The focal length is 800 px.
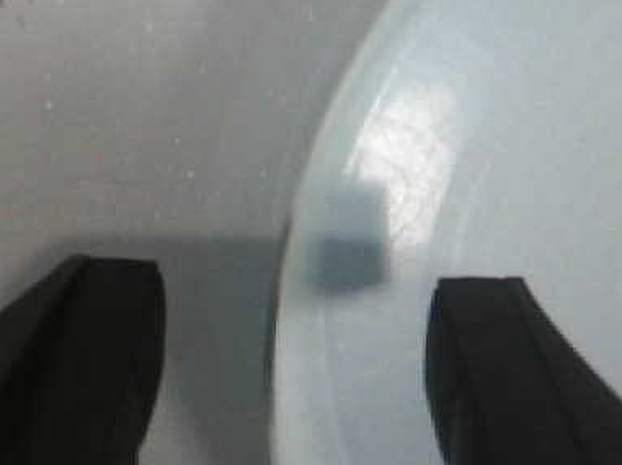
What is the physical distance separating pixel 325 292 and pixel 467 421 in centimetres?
5.1

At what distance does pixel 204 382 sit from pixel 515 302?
0.06 meters

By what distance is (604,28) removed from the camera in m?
0.14

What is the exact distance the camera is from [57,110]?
0.392 feet

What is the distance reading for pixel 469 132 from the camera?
141 mm

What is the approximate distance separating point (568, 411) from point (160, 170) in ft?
0.23

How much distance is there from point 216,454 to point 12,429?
0.231 feet

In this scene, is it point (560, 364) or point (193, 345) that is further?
point (193, 345)

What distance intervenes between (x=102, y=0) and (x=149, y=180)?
0.094ft

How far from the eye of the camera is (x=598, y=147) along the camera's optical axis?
0.499ft

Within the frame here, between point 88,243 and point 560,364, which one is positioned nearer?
point 560,364

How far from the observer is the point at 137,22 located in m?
0.12

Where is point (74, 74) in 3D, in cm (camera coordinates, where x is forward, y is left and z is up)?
(11.8, 3.5, 2.4)

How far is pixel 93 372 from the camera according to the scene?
0.09 meters

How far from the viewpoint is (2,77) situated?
11.6 centimetres

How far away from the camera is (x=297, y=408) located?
144 mm

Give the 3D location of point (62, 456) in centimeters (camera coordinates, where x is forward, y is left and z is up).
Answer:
(8.0, 2.4, -2.1)

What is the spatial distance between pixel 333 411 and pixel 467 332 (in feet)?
0.17

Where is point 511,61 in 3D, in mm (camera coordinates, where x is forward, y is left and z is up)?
(140, -36, 30)

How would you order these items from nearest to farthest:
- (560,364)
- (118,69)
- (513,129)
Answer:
(560,364) < (118,69) < (513,129)

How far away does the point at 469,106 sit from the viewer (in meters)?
0.14

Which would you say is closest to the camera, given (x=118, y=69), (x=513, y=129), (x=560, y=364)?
(x=560, y=364)

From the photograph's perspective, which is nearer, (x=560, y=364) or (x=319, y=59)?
(x=560, y=364)
